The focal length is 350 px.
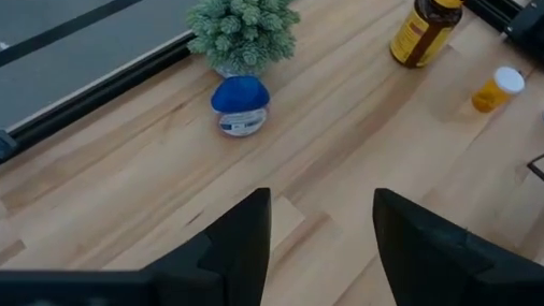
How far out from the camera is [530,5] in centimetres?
61.6

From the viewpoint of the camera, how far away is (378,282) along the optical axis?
0.417 m

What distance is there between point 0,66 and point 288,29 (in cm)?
153.5

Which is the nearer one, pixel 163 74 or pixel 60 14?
pixel 163 74

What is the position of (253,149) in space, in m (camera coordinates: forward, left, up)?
(0.476, 0.025, 0.004)

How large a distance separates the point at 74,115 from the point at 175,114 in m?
0.125

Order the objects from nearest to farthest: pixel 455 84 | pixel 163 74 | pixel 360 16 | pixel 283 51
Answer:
1. pixel 283 51
2. pixel 163 74
3. pixel 455 84
4. pixel 360 16

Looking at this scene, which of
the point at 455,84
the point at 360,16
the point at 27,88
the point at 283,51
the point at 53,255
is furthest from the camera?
the point at 27,88

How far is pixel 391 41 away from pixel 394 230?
1.838ft

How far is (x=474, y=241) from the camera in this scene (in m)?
0.069

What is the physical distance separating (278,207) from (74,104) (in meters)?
0.295

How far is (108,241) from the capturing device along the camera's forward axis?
16.12 inches

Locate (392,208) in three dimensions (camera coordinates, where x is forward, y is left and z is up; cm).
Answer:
(8.7, -3.1, -1.4)

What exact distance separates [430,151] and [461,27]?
291 mm

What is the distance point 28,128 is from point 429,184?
0.527 meters

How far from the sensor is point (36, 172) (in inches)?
17.10

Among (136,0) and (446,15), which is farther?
(136,0)

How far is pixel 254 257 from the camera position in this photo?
80mm

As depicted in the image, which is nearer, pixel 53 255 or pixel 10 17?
pixel 53 255

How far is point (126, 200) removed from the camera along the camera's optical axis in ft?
1.414

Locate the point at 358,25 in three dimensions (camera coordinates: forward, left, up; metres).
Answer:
(0.598, -0.153, 0.225)

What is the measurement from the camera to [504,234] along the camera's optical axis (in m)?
0.459

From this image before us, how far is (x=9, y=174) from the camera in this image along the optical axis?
431 millimetres
